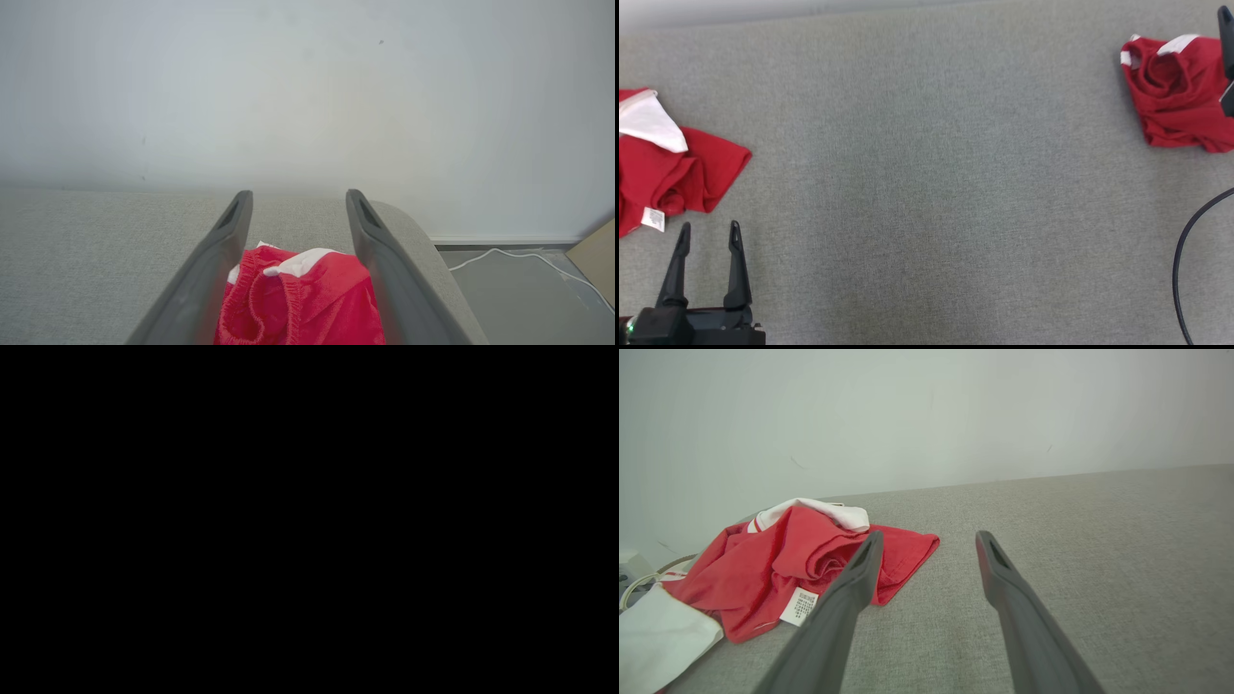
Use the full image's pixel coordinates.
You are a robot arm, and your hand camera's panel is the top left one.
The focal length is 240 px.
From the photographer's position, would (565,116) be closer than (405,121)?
No

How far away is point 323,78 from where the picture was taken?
38.7 centimetres

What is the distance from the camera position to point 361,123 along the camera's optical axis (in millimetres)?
428

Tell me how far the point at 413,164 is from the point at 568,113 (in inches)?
13.64

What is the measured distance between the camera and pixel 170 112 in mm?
392

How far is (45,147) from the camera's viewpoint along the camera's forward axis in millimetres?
395

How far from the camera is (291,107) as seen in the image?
41.3cm

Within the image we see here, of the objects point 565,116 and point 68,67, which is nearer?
point 68,67

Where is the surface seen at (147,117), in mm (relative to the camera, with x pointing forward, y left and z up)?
(391, 269, 92)

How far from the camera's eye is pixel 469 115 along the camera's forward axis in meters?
0.446

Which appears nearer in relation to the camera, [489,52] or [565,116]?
[489,52]

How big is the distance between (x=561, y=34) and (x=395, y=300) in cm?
61.6

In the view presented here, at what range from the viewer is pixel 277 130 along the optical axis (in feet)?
1.434

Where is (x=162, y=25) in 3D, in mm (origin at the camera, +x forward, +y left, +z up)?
(306, 193, 198)

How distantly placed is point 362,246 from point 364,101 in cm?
36.5

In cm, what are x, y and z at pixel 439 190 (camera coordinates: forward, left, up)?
(57.0, -32.4, -4.5)

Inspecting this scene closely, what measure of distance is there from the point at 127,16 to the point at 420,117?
0.478 m

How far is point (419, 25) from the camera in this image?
1.152 feet

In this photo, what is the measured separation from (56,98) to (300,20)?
393 mm

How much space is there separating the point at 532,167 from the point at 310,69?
0.593 meters

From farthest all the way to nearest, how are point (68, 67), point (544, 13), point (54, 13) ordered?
point (544, 13) > point (68, 67) > point (54, 13)

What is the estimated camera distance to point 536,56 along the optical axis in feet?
1.304

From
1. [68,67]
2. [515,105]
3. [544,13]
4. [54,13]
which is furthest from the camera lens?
[515,105]
